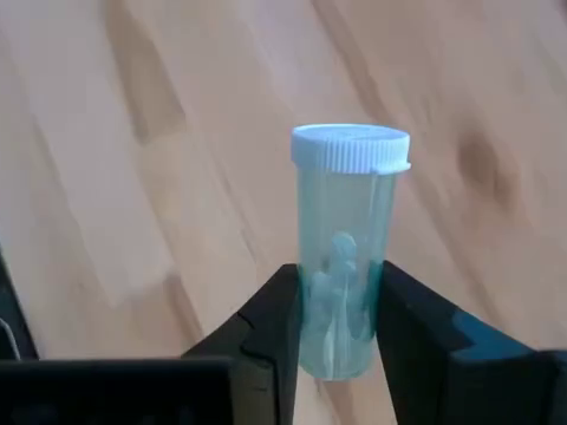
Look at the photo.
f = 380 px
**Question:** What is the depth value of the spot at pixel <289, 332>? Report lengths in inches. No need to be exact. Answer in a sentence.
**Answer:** The camera sees the spot at pixel <289, 332> at a depth of 3 inches.

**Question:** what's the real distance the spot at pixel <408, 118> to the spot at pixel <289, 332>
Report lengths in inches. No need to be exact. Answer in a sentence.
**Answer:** The segment joining the spot at pixel <408, 118> and the spot at pixel <289, 332> has a length of 5 inches.

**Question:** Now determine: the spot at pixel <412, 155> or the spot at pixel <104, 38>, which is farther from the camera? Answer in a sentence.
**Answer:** Of the spot at pixel <412, 155> and the spot at pixel <104, 38>, the one farther from the camera is the spot at pixel <104, 38>.

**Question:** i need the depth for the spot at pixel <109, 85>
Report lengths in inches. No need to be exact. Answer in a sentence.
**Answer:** The z-distance from the camera to the spot at pixel <109, 85> is 8 inches.

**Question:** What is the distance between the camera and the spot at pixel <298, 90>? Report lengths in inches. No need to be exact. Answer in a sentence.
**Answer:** The spot at pixel <298, 90> lies at roughly 7 inches from the camera.

